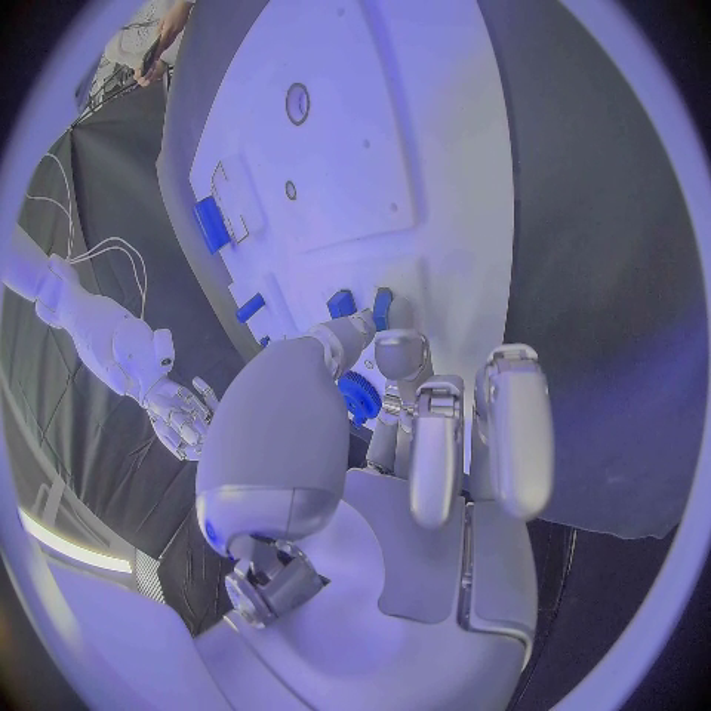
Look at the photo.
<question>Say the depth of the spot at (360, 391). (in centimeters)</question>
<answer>About 22 cm.</answer>
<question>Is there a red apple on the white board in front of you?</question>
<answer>No, there is no red apple on the white board.</answer>
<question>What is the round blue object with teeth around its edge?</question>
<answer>It is a blue gear.</answer>
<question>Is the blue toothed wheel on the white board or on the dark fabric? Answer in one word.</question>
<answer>Board.</answer>
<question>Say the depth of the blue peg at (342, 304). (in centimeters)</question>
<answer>It's 15 cm away.</answer>
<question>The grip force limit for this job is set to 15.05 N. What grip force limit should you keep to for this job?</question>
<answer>The grip force limit is 15.05 N.</answer>
